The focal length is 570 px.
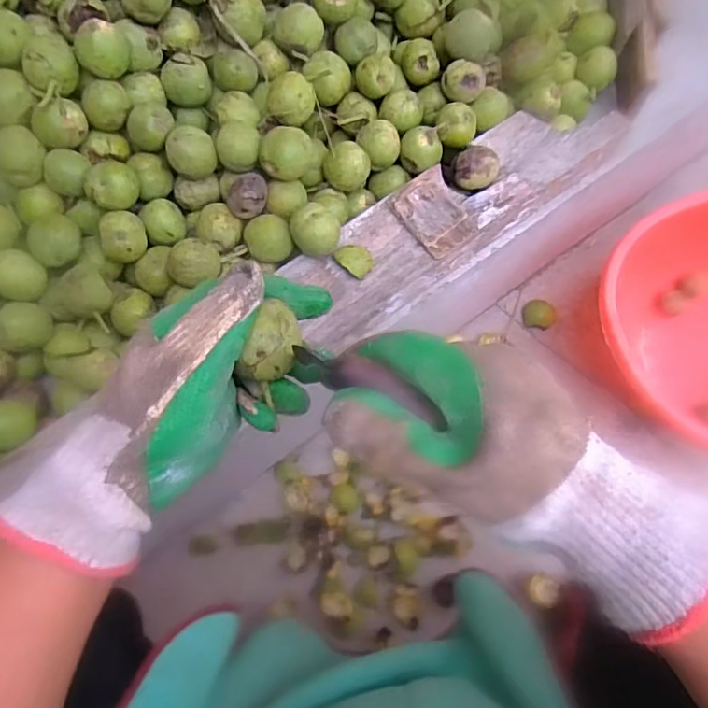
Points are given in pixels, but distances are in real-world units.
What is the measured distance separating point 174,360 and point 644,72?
24.93 inches

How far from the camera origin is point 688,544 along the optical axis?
23.1cm

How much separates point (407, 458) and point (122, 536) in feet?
0.461

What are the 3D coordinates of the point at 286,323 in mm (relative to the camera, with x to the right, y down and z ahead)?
(-36, -16, 303)

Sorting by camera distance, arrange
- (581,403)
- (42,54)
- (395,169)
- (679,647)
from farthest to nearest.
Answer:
(581,403), (395,169), (42,54), (679,647)

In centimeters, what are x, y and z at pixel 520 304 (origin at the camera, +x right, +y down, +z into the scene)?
(23.2, -6.8, 79.9)

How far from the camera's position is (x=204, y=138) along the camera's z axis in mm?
533

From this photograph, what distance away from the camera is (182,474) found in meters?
0.289

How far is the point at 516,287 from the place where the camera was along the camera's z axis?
0.806 m

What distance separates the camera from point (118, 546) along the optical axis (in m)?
0.269

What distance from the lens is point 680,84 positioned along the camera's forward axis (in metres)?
0.832

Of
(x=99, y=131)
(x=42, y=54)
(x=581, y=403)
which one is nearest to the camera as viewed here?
(x=42, y=54)

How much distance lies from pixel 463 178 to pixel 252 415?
1.217 feet

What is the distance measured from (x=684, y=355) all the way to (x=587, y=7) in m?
0.471

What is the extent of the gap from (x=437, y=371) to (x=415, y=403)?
21 mm

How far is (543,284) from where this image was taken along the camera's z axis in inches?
31.95

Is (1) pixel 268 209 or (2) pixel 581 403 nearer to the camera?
(1) pixel 268 209

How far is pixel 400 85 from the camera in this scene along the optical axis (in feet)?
1.929

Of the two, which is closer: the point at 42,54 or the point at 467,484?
the point at 467,484

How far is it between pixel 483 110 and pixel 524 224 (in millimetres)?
128

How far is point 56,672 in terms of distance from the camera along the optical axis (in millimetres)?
254

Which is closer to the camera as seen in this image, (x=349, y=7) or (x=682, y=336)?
(x=349, y=7)

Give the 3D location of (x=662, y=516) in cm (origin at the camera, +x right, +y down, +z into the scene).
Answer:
(12.7, 6.7, 23.6)
